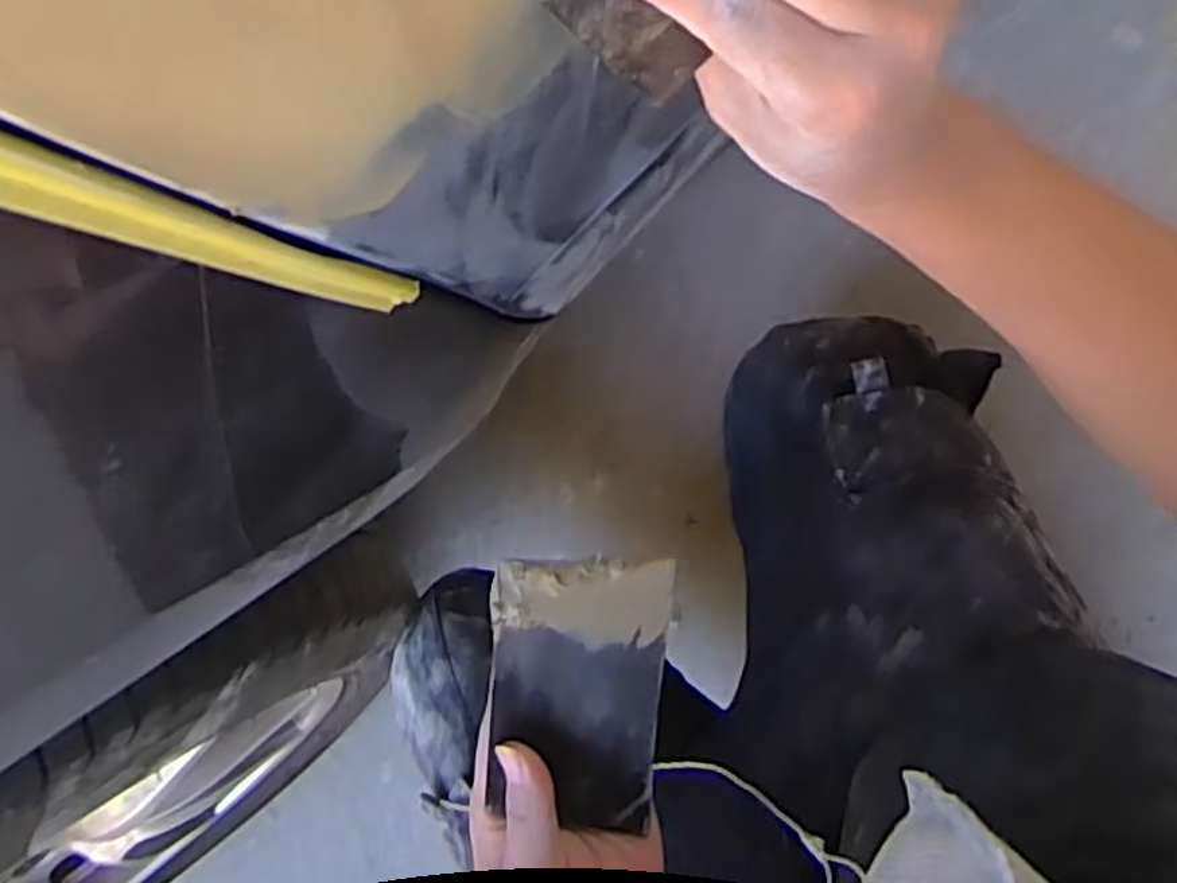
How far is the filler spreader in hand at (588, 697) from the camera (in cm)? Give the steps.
Edge pixels: (586, 559), (564, 829)
Physical size ≈ 11.3 cm
Apparent size = √((586 − 564)² + (829 − 559)²) = 271 px
Focal length ≈ 980 px
Distance = focal length × physical size ÷ apparent size = 980 × 11.3 ÷ 271 = 40.9 cm
